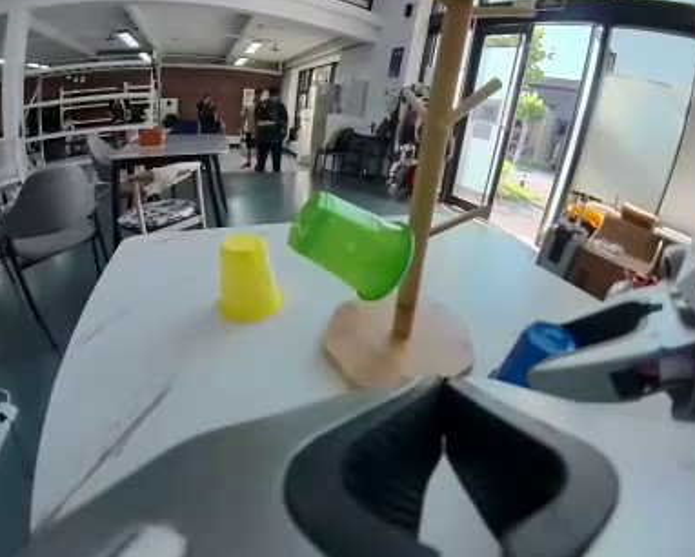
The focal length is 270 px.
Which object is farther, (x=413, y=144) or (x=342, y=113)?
(x=342, y=113)

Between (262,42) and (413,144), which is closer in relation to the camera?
(413,144)

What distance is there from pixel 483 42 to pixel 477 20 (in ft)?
1.027

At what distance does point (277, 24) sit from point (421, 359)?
5.883 meters

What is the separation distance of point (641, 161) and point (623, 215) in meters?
0.748

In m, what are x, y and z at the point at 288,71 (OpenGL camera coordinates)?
(-1.700, 4.742, -5.644)

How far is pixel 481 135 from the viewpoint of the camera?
9.237 feet

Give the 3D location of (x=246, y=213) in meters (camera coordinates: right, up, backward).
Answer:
(-1.065, 0.640, -2.878)

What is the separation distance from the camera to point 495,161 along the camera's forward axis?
105.64 inches

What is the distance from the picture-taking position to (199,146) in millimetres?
1588

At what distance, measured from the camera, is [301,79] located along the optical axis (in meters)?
5.692

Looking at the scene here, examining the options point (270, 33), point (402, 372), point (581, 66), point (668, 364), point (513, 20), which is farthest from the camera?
point (270, 33)

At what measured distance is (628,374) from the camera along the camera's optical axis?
0.095 meters

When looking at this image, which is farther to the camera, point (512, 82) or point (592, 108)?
point (512, 82)

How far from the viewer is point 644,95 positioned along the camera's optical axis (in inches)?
44.34

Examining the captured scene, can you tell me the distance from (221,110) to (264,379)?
7394mm

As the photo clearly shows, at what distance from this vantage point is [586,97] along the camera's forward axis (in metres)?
1.575

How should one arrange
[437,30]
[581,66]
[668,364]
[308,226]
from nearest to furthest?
[668,364], [308,226], [581,66], [437,30]

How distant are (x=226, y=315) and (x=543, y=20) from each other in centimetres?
364.0

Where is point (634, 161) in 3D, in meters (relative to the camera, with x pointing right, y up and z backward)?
(2.492, 1.021, -1.419)

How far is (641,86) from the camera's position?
1123mm

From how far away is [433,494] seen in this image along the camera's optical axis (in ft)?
0.556

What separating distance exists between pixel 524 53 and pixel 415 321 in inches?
137.44
